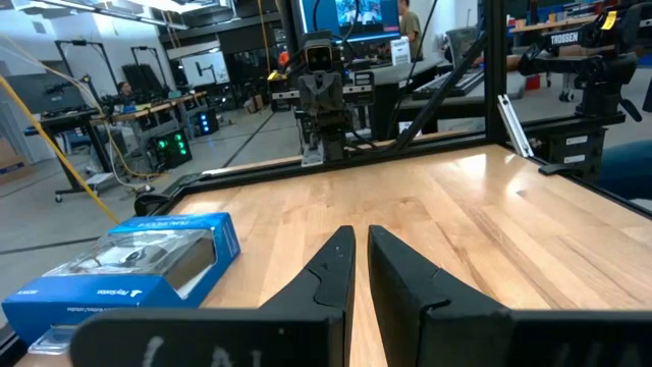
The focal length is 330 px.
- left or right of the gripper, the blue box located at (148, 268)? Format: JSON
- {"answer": "left"}
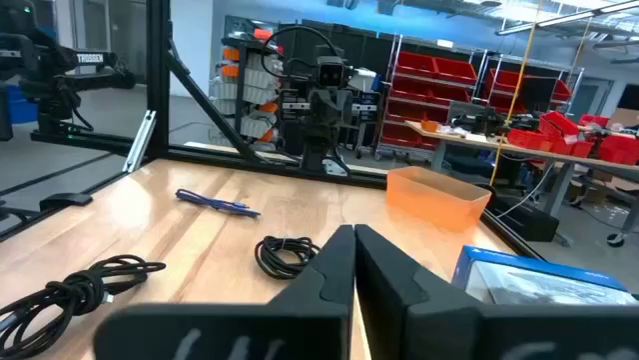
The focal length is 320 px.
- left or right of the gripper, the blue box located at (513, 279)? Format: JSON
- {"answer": "right"}
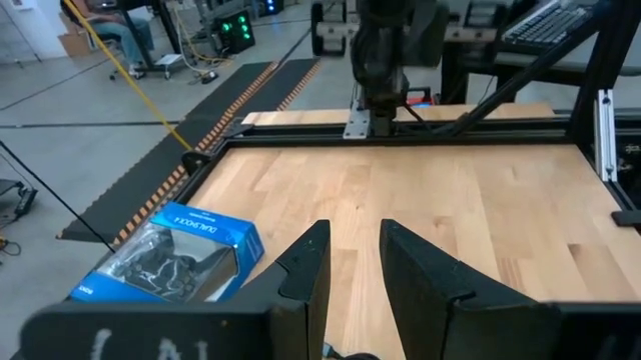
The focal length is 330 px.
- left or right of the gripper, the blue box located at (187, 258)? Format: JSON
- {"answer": "left"}
